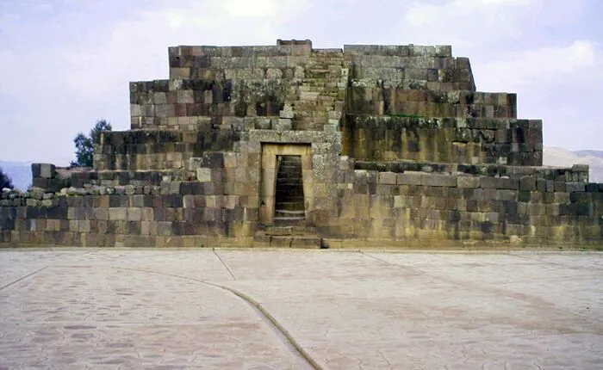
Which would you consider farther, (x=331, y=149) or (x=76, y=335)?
(x=331, y=149)

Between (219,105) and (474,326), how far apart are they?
15876 millimetres

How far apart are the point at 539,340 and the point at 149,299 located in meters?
5.39

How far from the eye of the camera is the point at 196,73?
962 inches

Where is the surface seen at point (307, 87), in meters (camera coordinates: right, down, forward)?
(0.16, -2.87, 23.64)

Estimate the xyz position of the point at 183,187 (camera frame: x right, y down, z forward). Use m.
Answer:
(-2.92, 0.05, 19.98)

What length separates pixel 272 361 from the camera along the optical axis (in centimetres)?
734

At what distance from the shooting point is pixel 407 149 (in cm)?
2297

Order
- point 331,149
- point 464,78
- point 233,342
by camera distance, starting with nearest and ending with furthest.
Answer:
point 233,342 < point 331,149 < point 464,78

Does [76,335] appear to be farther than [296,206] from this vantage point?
No

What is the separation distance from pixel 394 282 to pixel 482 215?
8.00 metres

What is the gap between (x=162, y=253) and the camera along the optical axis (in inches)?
725

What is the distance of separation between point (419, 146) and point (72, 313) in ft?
48.6

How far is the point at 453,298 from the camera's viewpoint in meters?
11.1

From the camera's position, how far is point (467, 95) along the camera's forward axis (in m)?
24.0

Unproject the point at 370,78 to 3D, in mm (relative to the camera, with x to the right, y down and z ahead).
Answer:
(2088, -3203, 24266)

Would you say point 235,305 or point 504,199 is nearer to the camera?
point 235,305

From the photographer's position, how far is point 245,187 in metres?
19.9

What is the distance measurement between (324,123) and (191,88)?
4.46m

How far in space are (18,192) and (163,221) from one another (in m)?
4.04

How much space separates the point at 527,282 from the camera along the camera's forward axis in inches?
511

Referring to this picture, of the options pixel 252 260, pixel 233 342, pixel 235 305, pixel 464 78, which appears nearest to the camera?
pixel 233 342

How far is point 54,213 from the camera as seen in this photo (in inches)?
805
